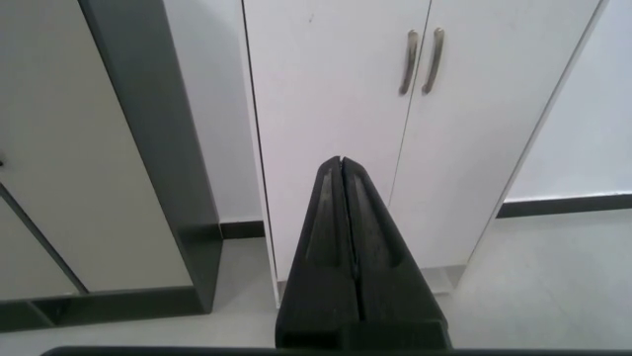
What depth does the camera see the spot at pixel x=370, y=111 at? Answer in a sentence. The camera sees the spot at pixel x=370, y=111 at a depth of 45.9 cm.
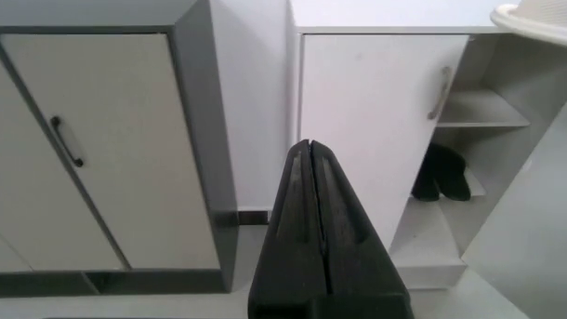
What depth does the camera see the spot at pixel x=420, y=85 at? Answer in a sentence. The camera sees the spot at pixel x=420, y=85 at a depth of 43.4 cm.
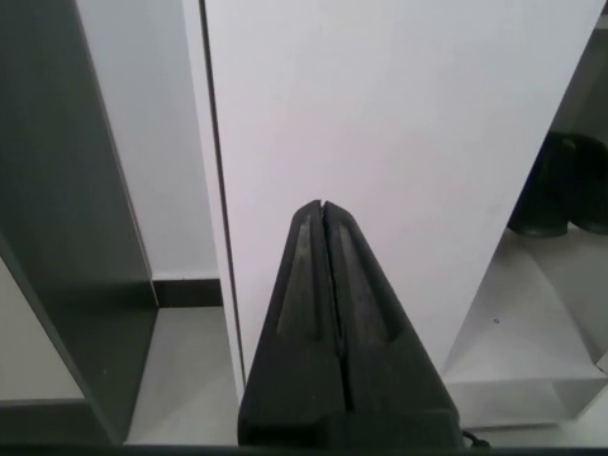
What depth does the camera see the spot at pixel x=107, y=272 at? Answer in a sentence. The camera sees the spot at pixel x=107, y=272 at a depth of 48.2 cm.
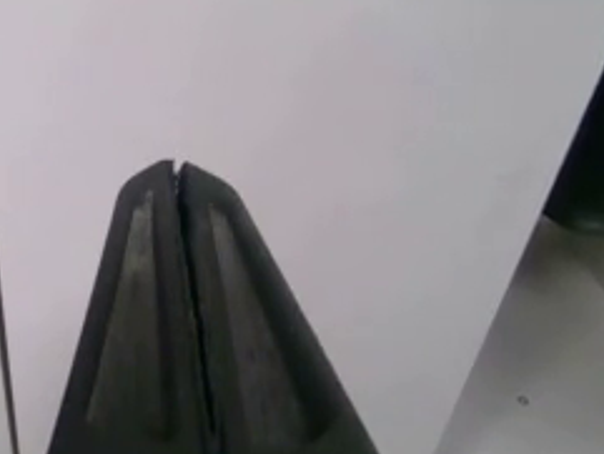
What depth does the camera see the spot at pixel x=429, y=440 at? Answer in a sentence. The camera sees the spot at pixel x=429, y=440 at a depth of 43.8 cm.
